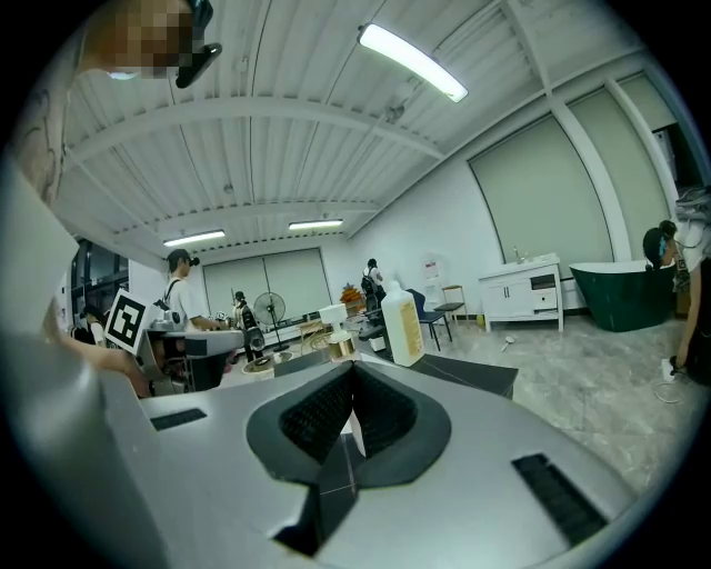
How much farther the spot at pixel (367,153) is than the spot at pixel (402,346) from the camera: 1.71 meters.
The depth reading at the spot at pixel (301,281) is 4.88 meters.
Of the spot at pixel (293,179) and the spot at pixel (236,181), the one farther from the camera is the spot at pixel (293,179).
